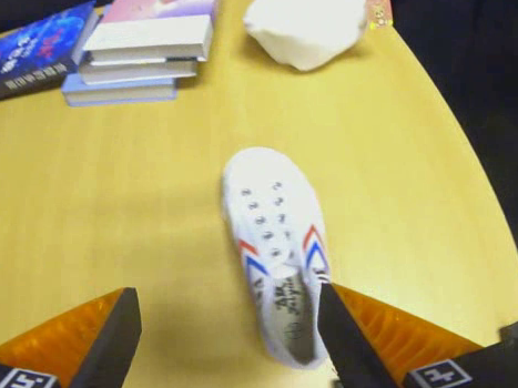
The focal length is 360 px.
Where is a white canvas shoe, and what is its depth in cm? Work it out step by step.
Position in the image: (267, 192)
Endpoints: (244, 269), (324, 244)
Size in pixels = sqrt((324 - 244)^2 + (269 - 244)^2) = 84 px
Actual size ≈ 6.7 cm
Depth = focal length * actual size / size in pixels = 360 * 6.7 / 84 = 28.7 cm
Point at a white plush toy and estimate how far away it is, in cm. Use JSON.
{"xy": [306, 17], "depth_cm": 41.4}
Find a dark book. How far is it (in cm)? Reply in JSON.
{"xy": [26, 64], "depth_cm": 48.0}
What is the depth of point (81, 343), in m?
0.10
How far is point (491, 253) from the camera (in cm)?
28.6
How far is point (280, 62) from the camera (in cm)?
49.1
